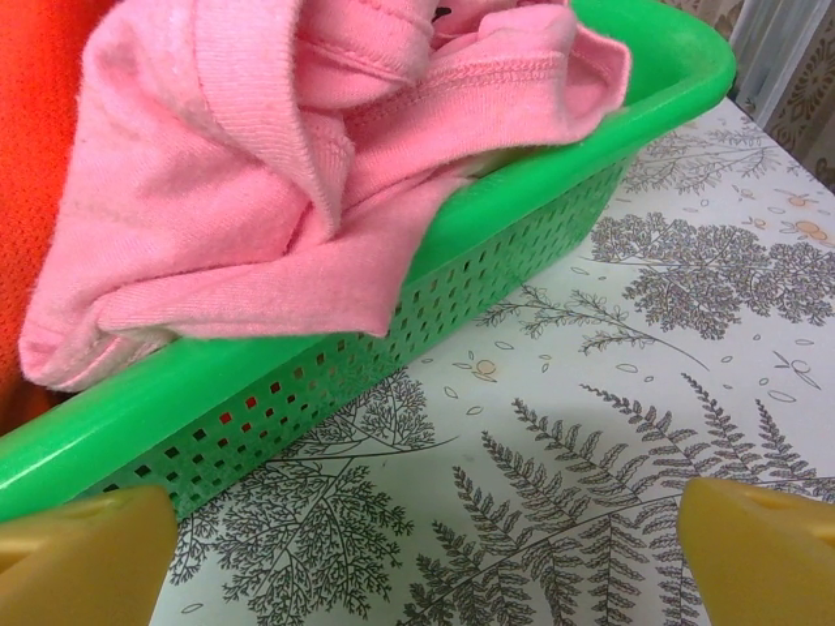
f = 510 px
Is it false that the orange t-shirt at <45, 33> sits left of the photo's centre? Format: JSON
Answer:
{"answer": "no"}
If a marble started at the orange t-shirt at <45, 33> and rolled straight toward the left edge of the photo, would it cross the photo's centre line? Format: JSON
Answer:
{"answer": "no"}
